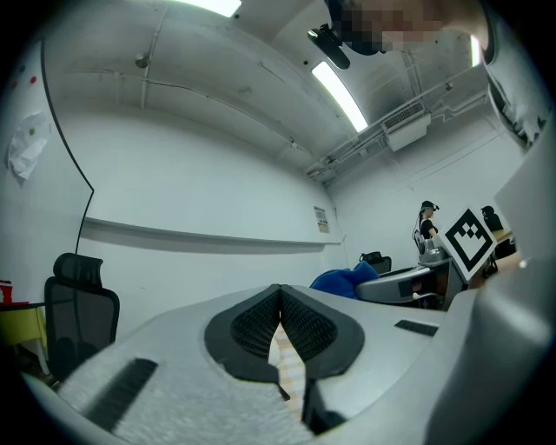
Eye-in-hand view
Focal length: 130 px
Q: How far from the camera would you say the blue cloth seen at 343,279 is? Answer in a sentence.
A: Relative to the camera, the blue cloth seen at 343,279 sits at a depth of 0.16 m.
Q: Could you tell me how far apart the spot at pixel 219,208 and the blue cloth seen at 343,279 really are? Answer in a sentence.
A: Measured in 3D, the distance from the spot at pixel 219,208 to the blue cloth seen at 343,279 is 1.39 m.
Q: Of the two, the spot at pixel 169,268 and the spot at pixel 219,208, which is closest to the camera? Answer in a sentence.
A: Comparing the spot at pixel 169,268 with the spot at pixel 219,208, the nearer to the camera is the spot at pixel 169,268.
Q: does the spot at pixel 382,155 sit closer to the lens than the spot at pixel 222,250 does
Return a boolean.
A: false
Q: Camera distance of the spot at pixel 368,195? Answer in a sentence.
A: The camera sees the spot at pixel 368,195 at a depth of 2.61 m.
Q: I want to know how far the spot at pixel 359,157 is from the camera. Answer in a sentence.
A: The camera depth at the spot at pixel 359,157 is 2.85 m.
